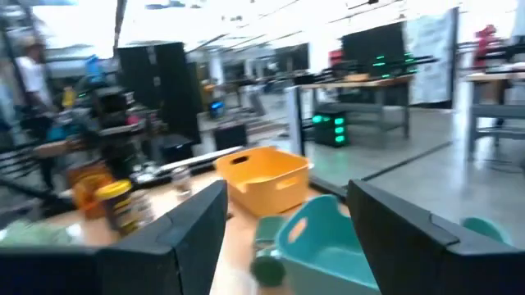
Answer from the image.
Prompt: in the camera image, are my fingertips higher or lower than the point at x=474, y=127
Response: Lower.

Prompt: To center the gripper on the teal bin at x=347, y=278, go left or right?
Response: Right.

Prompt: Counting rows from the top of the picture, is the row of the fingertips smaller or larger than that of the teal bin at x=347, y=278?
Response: Smaller.

